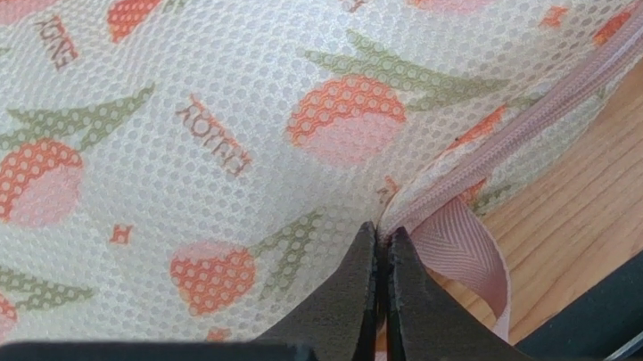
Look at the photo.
Q1. Taking depth into account, what's the distance between pixel 438,217 and pixel 396,172 in centimeters? Reply in plain English.
A1. Pixel 438,217 and pixel 396,172 sit about 2.0 cm from each other.

Q2. Taking depth into account, what's the distance between pixel 504,77 and pixel 379,133 in centimeters? Reply in plain English.
A2. Pixel 504,77 and pixel 379,133 sit about 3.5 cm from each other.

Q3. Taking depth into account, what's the distance between pixel 293,211 and pixel 477,123 in centimeters? Reply in plain English.
A3. Pixel 293,211 and pixel 477,123 sit about 5.2 cm from each other.

